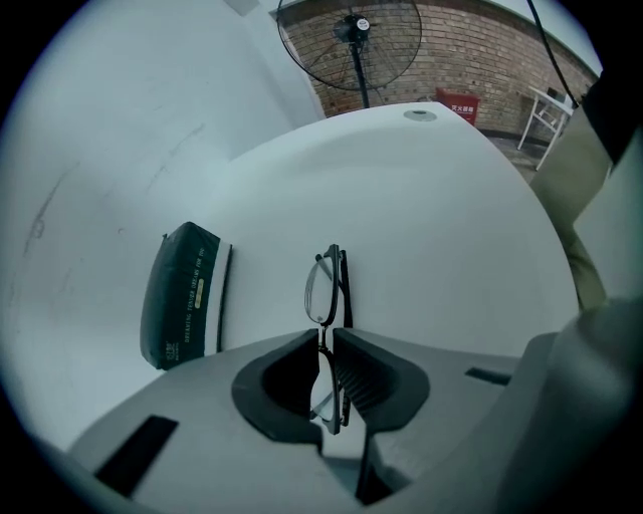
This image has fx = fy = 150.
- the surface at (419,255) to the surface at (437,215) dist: 0.05 metres
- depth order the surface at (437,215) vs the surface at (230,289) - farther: The surface at (230,289)
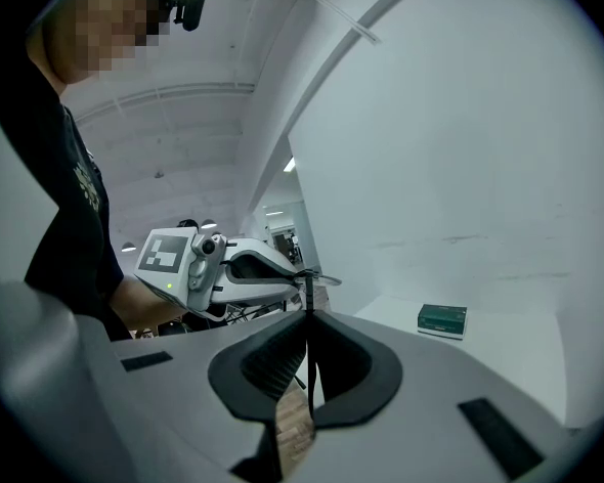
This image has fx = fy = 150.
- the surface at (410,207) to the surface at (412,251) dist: 0.19 metres
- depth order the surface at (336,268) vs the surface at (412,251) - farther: The surface at (336,268)
